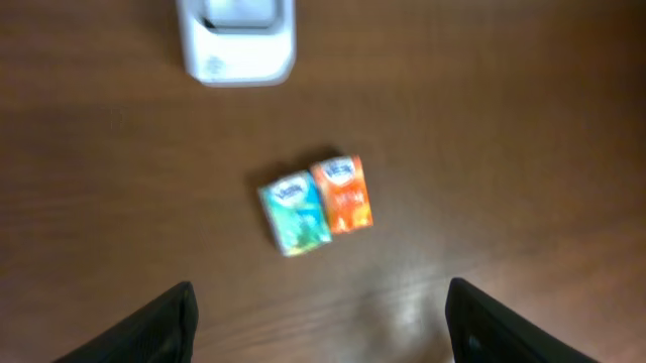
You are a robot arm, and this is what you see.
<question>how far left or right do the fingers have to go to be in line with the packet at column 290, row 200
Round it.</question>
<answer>Maybe 3 cm to the left.</answer>
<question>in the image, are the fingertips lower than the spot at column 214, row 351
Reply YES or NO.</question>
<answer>NO.</answer>
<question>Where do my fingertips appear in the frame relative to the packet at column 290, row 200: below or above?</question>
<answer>In the frame, the fingertips are below the packet at column 290, row 200.</answer>
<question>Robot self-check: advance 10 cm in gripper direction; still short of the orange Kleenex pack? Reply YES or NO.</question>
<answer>YES.</answer>
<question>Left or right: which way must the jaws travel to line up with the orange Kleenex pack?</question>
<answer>That's right.</answer>
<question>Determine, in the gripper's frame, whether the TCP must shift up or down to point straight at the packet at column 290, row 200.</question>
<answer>Move down.</answer>
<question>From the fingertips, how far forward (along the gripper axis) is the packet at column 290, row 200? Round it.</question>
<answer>Around 21 cm to go.</answer>
